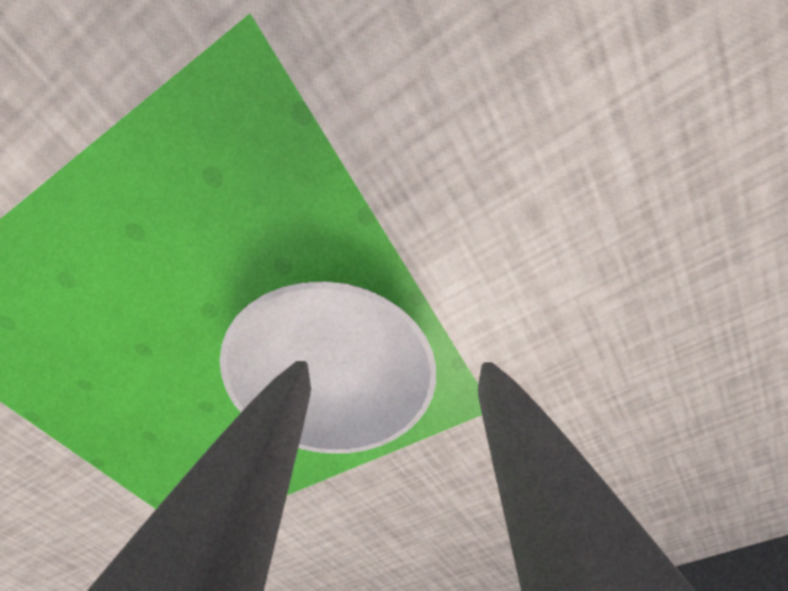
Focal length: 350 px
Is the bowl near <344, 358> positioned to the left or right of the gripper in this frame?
I'd say left.
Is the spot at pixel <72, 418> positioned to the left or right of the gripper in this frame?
I'd say left.
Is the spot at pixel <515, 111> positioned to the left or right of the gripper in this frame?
I'd say right.
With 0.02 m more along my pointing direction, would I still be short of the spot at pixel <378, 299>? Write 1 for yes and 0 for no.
1
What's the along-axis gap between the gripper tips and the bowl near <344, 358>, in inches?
Looks like 2.2 in.
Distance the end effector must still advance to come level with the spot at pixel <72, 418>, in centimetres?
Approximately 5.7 cm.
